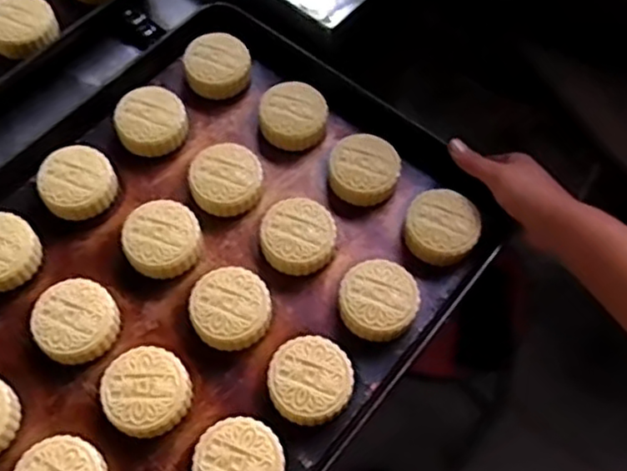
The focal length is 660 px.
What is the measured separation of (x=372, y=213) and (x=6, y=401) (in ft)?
1.132

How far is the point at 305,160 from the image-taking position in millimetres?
648

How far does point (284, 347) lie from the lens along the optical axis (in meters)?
0.532

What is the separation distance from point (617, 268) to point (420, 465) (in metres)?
0.849

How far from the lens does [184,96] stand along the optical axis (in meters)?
0.675

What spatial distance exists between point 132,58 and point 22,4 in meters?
0.117

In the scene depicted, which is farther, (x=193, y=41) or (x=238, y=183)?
(x=193, y=41)

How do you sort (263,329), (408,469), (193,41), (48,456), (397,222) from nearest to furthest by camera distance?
1. (48,456)
2. (263,329)
3. (397,222)
4. (193,41)
5. (408,469)

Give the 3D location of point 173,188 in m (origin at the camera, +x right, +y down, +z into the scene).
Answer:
(-0.132, -0.044, 0.624)

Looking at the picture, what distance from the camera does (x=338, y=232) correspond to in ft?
1.990

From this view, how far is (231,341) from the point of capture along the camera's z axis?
1.776 ft

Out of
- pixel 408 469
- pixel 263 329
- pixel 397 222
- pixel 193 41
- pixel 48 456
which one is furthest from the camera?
pixel 408 469

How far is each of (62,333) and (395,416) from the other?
2.293 ft

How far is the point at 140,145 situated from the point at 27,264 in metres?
0.149

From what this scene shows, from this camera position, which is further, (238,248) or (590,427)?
(590,427)

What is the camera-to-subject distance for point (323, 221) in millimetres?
587

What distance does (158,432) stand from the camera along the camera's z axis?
0.508 meters

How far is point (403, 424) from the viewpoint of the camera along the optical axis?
1.115 m

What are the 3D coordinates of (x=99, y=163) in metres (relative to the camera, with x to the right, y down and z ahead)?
(-0.197, -0.066, 0.610)

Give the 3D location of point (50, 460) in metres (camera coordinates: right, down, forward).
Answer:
(-0.193, 0.165, 0.486)

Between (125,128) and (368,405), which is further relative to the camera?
(125,128)

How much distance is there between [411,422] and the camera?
1.109 metres

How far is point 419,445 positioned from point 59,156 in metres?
0.830
